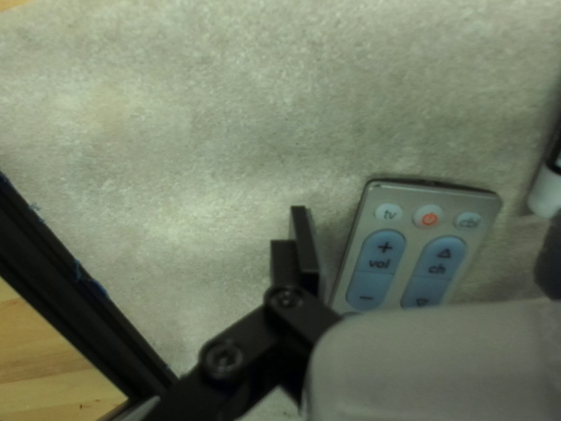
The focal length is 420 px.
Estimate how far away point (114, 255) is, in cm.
19.4
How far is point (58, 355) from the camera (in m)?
0.25
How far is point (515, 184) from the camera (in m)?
0.16
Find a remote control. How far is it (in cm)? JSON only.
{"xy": [421, 248], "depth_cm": 15.7}
